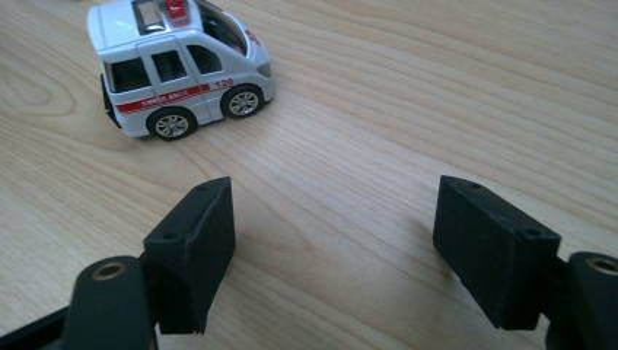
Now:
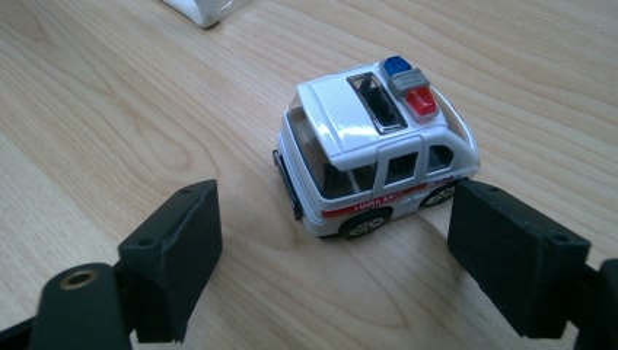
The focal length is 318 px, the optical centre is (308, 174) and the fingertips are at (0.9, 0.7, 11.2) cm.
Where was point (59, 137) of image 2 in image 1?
out of view
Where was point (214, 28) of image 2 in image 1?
out of view
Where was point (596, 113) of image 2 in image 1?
[401, 31]
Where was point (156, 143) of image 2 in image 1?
[20, 87]
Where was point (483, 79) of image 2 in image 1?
[312, 16]
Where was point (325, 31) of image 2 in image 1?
out of view
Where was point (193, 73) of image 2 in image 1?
[60, 33]
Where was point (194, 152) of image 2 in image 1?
[55, 91]
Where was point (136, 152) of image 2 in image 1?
[1, 95]
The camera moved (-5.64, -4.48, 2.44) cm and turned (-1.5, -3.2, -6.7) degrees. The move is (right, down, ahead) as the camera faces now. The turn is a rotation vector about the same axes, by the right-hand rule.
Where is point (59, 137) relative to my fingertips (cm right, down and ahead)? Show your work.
In image 1: out of view, so can't triangulate
Estimated depth: about 12.3 cm
Right of the camera: about -9.8 cm
Down from the camera: about -1.4 cm
Offset = (right, down, depth) - fingertips = (-9.8, -1.4, 12.3) - (0.9, 0.7, 11.2) = (-10.7, -2.1, 1.1) cm
Would closing now pinch that exact spot? no
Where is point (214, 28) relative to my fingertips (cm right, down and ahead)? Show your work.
In image 1: out of view, so can't triangulate
Estimated depth: about 15.5 cm
Right of the camera = (x - centre x) * depth / focal length = (214 - 308) * 15.5 / 318 = -4.6 cm
Down from the camera = (y - centre y) * depth / focal length = (28 - 174) * 15.5 / 318 = -7.1 cm
Offset = (right, down, depth) - fingertips = (-4.6, -7.1, 15.5) - (0.9, 0.7, 11.2) = (-5.5, -7.8, 4.3) cm
Would closing now pinch that exact spot? no
